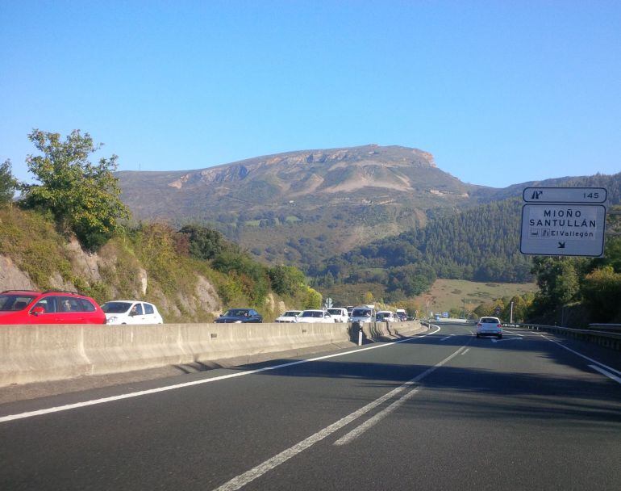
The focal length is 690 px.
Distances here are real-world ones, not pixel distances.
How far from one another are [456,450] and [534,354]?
20219 mm

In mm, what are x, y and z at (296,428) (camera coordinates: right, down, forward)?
(-186, 2413, 9156)

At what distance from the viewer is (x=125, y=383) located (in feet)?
41.3

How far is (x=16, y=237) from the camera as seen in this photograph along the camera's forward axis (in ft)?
99.0

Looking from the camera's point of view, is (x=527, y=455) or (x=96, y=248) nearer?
(x=527, y=455)

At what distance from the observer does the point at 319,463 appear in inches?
287

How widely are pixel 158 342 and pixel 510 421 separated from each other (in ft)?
25.2

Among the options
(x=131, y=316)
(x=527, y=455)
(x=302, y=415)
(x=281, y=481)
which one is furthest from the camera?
(x=131, y=316)

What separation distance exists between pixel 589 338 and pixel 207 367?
1496 inches

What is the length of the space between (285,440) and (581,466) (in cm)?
337

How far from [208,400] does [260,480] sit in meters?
4.96

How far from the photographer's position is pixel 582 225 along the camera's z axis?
27.5m

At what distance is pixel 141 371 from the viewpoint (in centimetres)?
1357

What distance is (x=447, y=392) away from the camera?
13.5 metres

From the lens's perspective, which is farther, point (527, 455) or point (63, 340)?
point (63, 340)

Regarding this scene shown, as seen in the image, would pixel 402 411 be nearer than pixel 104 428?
No

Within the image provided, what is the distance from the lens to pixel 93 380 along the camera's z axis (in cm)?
1188

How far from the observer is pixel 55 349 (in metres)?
11.2

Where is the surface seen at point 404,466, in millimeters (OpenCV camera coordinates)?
(987, 2318, 7285)

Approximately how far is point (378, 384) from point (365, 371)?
9.75 feet

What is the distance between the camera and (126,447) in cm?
762

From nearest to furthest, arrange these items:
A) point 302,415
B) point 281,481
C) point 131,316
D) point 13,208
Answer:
point 281,481, point 302,415, point 131,316, point 13,208

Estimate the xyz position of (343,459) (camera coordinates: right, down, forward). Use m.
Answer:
(0.35, 2.31, 7.50)
